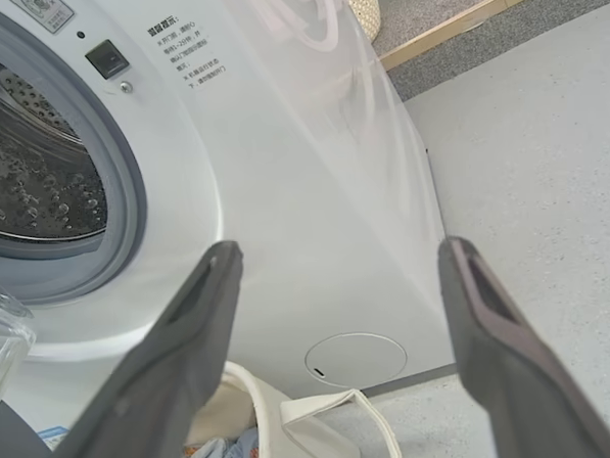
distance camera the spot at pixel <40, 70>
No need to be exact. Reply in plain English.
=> 36 centimeters, roughly.
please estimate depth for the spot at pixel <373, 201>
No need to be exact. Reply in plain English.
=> I'd say 44 centimeters.
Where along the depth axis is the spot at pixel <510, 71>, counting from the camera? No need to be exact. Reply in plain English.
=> Close to 87 centimeters.
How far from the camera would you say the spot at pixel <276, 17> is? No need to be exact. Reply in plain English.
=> 38 centimeters, roughly.
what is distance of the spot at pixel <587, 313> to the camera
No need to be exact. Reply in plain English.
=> 53 centimeters or so.
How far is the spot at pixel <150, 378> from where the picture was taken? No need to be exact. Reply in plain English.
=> Maybe 8 centimeters.
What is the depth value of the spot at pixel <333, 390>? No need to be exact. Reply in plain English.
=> The camera is 60 centimeters from the spot at pixel <333, 390>.
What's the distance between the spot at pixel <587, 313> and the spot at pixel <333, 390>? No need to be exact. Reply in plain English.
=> 30 centimeters or so.
